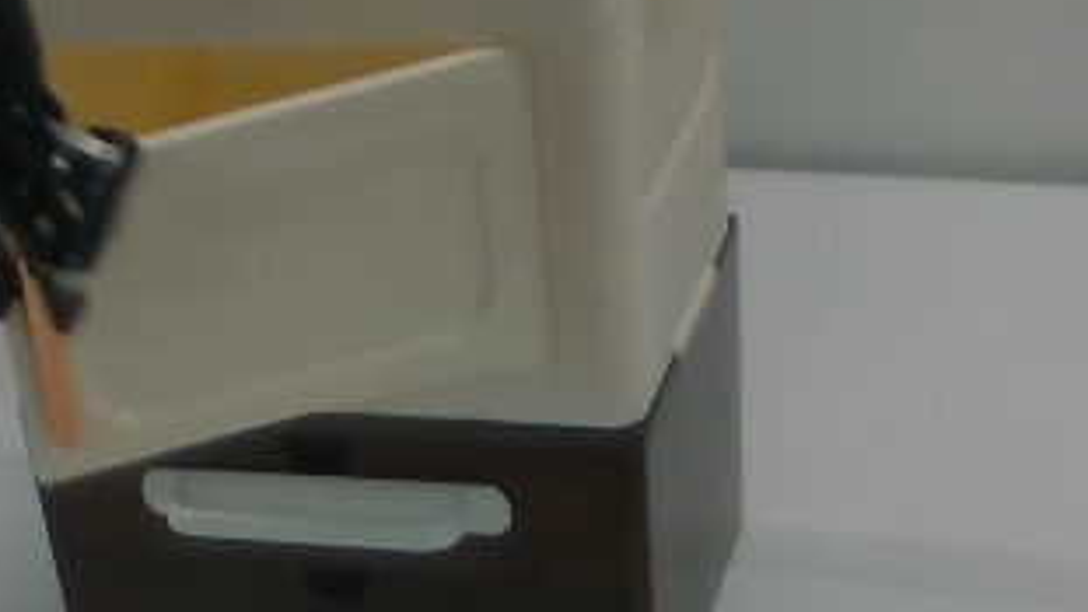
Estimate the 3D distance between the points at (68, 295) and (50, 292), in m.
0.008
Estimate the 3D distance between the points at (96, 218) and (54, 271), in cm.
5.2
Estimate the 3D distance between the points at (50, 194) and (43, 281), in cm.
3.9
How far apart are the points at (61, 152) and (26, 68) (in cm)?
3.8
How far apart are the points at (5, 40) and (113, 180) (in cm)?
6.9
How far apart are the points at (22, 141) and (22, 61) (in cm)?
3.4
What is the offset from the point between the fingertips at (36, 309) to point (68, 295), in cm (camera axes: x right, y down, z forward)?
1.7, -0.2, -2.7
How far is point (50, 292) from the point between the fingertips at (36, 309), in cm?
3.3
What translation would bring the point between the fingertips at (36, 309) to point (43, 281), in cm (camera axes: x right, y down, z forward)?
0.7, -0.6, -3.6
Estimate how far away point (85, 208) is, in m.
0.83
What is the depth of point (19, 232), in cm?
85.3
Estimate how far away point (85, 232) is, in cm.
84.5
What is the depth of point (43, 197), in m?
0.86
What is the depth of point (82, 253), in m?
0.86
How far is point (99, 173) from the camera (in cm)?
81.5
